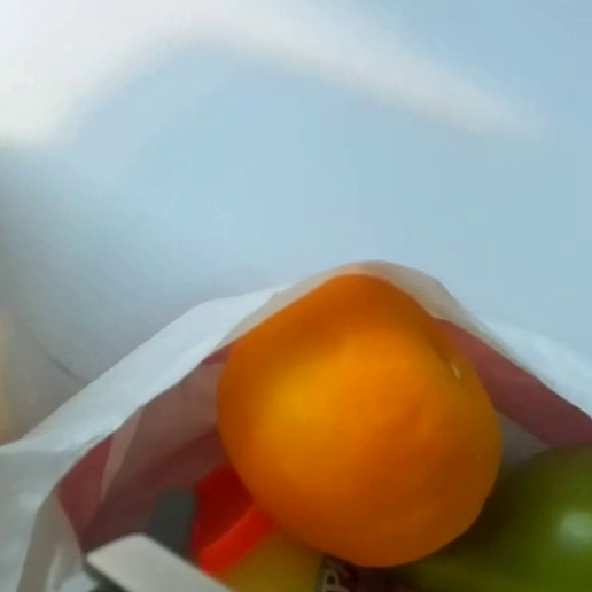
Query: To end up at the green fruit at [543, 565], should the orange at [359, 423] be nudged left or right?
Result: right
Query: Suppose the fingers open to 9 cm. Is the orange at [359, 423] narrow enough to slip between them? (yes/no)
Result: yes
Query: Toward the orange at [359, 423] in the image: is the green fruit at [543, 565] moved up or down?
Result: up
